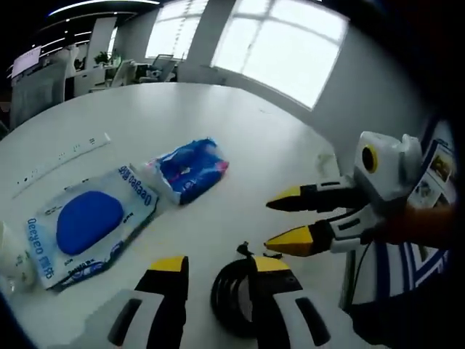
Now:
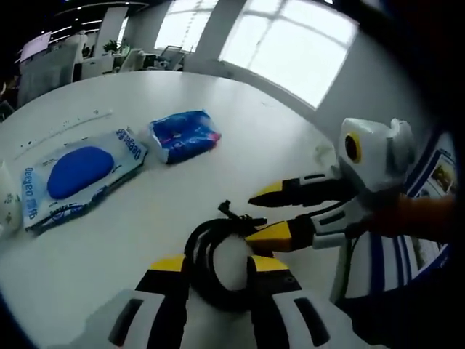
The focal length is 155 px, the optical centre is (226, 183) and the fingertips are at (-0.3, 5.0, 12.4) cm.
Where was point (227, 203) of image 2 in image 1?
[246, 245]
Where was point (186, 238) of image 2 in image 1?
[211, 281]
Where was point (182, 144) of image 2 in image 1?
[193, 183]
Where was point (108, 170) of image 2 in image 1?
[119, 219]
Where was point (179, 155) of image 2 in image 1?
[191, 195]
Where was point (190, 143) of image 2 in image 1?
[200, 180]
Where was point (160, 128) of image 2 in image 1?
[167, 166]
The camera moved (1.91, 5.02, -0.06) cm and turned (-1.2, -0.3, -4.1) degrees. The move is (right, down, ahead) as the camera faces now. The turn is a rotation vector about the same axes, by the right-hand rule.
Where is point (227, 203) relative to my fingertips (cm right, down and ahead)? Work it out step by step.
Match in image 1: (246, 245)
Lens distortion: too large to triangulate
Depth by eye ~ 19.0 cm
Right of the camera = (x - centre x) * depth / focal length = (227 - 226) * 19.0 / 155 = 0.1 cm
Down from the camera = (y - centre y) * depth / focal length = (203 - 183) * 19.0 / 155 = 2.5 cm
Offset = (right, down, depth) - fingertips = (0.1, 2.5, 19.0) - (-0.3, 5.0, 12.4) = (0.4, -2.5, 6.6) cm
If I closed now, would that point be between the fingertips? no
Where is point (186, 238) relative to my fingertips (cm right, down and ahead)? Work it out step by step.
Match in image 1: (211, 281)
Lens distortion: too large to triangulate
Depth by eye ~ 15.6 cm
Right of the camera ~ -4.4 cm
Down from the camera ~ 5.9 cm
Offset = (right, down, depth) - fingertips = (-4.4, 5.9, 15.6) - (-0.3, 5.0, 12.4) = (-4.1, 0.9, 3.2) cm
If I closed now, would that point be between the fingertips? no
